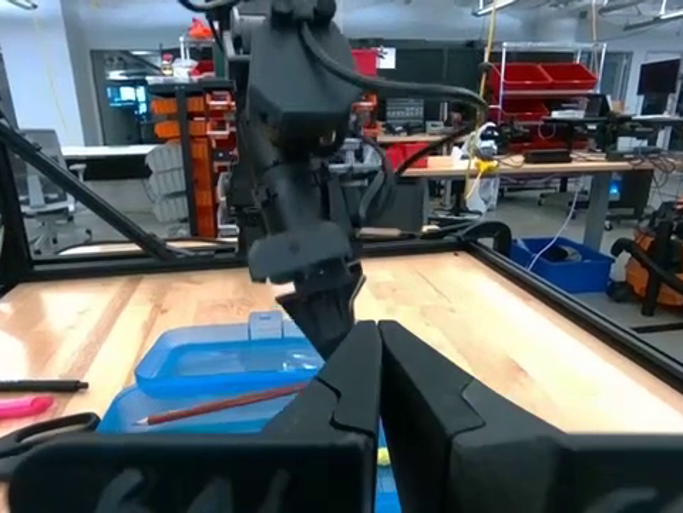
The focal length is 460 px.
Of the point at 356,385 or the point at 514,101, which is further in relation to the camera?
the point at 514,101

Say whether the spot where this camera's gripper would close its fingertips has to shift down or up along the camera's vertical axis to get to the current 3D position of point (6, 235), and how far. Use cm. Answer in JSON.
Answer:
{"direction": "up", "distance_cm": 4.8}

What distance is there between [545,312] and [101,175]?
3498 millimetres

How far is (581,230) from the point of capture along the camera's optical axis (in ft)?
11.195

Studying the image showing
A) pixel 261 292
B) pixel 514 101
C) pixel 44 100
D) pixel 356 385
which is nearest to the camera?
pixel 356 385

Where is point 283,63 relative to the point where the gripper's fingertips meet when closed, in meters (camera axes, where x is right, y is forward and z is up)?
(-0.040, 0.147, 0.126)

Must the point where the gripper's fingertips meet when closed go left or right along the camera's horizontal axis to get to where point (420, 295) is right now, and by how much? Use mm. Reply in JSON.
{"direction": "right", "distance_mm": 96}

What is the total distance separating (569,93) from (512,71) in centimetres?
46.2

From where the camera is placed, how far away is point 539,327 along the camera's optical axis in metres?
0.528

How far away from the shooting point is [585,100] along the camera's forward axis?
3617mm

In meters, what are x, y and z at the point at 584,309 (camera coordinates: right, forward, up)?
(0.280, 0.538, -0.062)

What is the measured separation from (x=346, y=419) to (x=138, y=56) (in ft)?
16.697

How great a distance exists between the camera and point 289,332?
501 mm

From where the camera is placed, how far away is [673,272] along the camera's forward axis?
2.284 meters

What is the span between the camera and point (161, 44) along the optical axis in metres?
4.363

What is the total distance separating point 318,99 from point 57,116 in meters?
4.941

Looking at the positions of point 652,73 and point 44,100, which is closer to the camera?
point 652,73

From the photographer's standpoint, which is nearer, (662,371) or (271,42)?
(271,42)

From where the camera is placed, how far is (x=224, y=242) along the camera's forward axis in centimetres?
79.4

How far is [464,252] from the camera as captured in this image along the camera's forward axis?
78.0 cm

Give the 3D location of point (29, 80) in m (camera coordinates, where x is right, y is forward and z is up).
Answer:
(-2.864, 4.129, 1.609)

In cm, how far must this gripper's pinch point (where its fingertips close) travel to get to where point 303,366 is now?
35.9

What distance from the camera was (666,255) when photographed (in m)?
2.278

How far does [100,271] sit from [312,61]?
572 mm

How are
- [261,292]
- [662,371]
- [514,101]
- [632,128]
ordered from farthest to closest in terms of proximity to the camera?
[514,101], [632,128], [261,292], [662,371]

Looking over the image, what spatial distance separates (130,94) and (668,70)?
15.034 feet

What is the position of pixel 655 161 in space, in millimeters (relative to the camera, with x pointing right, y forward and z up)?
(1923, 2859, 580)
